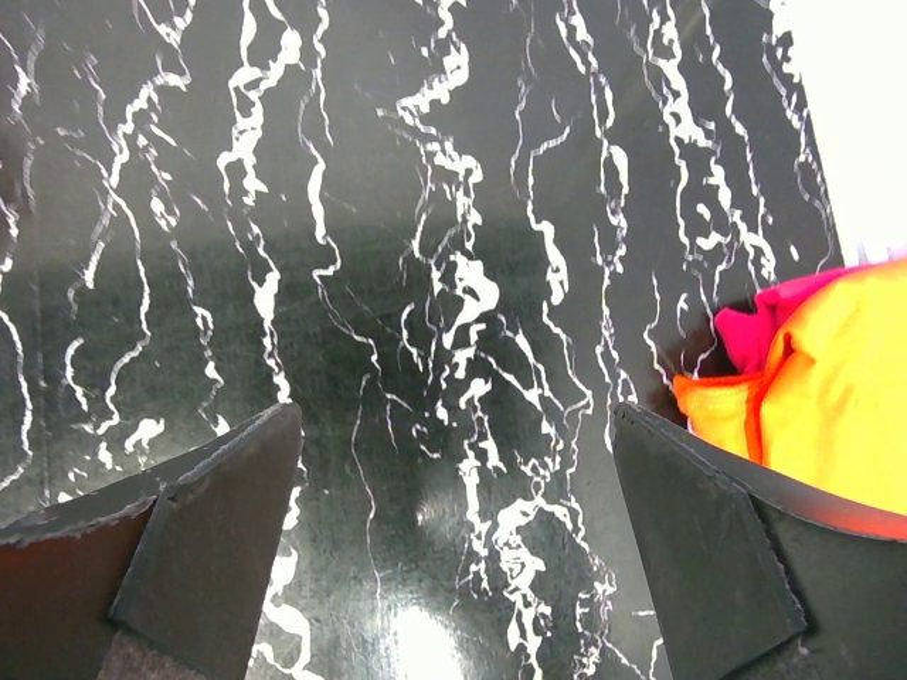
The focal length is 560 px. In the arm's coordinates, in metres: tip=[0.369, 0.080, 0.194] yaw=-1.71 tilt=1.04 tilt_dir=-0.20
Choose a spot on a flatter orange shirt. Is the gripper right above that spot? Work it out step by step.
Flatter orange shirt: pixel (819, 417)
Going straight down, the gripper lands at: (426, 430)
Gap right in the picture ≈ 0.217 m
Gap up in the picture ≈ 0.005 m
Picture right, in the arm's axes = (cos(yaw), sin(yaw)) = (cos(-1.71), sin(-1.71)) = (-0.139, -0.990)
Picture up, in the arm's axes = (-sin(yaw), cos(yaw)) = (0.990, -0.139)
Move = gap right * picture right + gap up * picture up = 0.217 * (-0.139, -0.990) + 0.005 * (0.990, -0.139) = (-0.025, -0.216) m
Goal = tip + move = (0.369, 0.080) + (-0.025, -0.216) = (0.344, -0.136) m
Length of the move = sqrt((-0.025)^2 + (-0.216)^2) = 0.217 m
Lined up (within 0.02 m)? 0.217 >= 0.02, so no
